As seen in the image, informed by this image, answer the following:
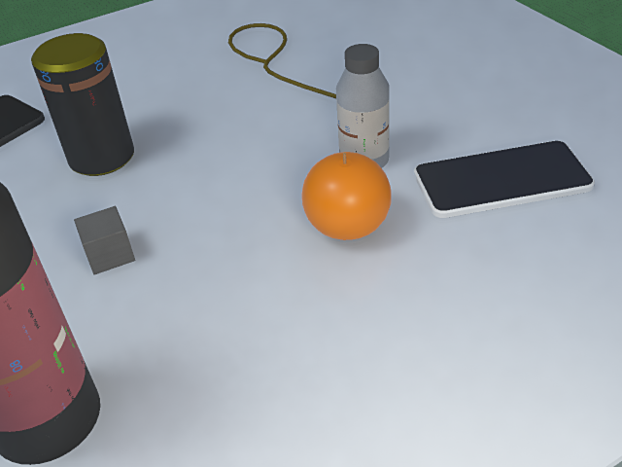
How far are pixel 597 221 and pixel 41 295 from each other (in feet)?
1.482

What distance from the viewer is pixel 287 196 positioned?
68.9 cm

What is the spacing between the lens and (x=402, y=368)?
537 millimetres

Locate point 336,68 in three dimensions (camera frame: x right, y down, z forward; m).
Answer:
(0.029, -0.188, 0.850)

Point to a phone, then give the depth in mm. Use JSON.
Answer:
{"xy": [501, 178], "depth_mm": 674}

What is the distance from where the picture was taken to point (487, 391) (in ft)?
1.698

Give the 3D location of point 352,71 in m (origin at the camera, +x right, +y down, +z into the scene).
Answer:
(0.036, -0.141, 0.646)

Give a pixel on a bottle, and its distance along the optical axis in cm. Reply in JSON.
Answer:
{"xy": [363, 105], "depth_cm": 65.6}

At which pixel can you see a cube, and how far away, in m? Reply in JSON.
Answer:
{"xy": [104, 239], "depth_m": 0.611}

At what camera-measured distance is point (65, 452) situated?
0.504 m

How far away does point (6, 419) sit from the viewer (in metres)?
0.464

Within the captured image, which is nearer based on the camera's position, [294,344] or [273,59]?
[294,344]

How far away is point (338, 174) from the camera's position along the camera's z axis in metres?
0.598

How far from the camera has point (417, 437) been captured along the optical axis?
495mm

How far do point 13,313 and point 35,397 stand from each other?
70 millimetres

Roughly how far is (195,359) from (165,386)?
0.100 ft

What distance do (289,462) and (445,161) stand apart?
33.4cm

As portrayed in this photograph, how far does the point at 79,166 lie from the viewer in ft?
2.367
